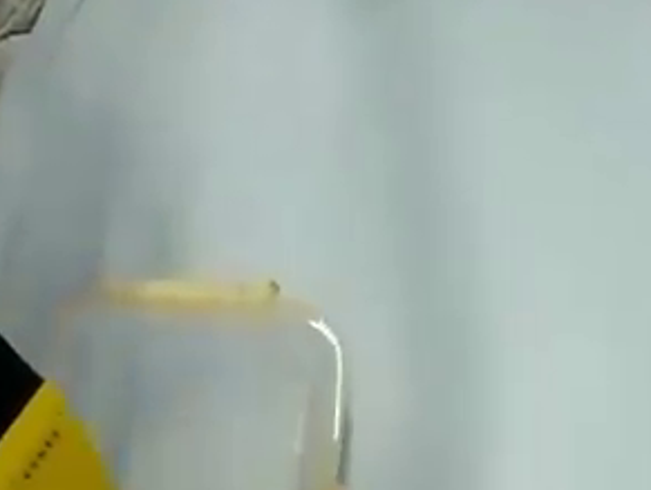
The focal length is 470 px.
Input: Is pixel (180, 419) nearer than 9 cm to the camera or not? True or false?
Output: false
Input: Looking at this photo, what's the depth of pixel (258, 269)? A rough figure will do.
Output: The depth is 23 cm.
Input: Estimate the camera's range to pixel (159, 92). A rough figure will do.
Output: About 30 cm.
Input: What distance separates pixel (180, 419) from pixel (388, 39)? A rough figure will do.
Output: Around 28 cm.
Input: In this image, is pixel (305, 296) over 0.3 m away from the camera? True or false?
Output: false
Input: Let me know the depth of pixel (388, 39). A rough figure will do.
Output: Roughly 31 cm.
